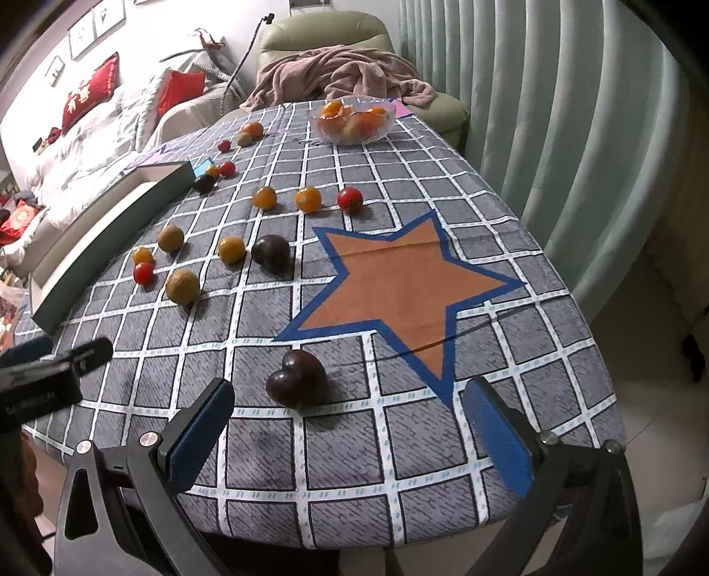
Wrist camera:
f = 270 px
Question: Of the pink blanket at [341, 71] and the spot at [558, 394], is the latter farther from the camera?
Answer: no

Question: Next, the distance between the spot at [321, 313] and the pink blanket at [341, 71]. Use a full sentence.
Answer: The segment joining the spot at [321, 313] and the pink blanket at [341, 71] has a length of 101.6 cm.

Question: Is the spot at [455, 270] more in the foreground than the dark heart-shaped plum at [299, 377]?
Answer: no

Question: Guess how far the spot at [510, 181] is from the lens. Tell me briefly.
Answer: The scene depth at the spot at [510, 181] is 64.4 cm.

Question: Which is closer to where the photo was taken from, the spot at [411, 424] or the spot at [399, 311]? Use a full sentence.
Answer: Of the spot at [411, 424] and the spot at [399, 311], the camera is closer to the spot at [411, 424].

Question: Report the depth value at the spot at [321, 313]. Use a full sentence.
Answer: The estimated depth of the spot at [321, 313] from the camera is 16.3 cm.

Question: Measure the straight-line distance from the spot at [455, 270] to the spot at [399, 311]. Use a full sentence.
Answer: Measured point to point, the spot at [455, 270] and the spot at [399, 311] are 5.4 cm apart.

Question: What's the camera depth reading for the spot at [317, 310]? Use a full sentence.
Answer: The camera is separated from the spot at [317, 310] by 16.4 cm.

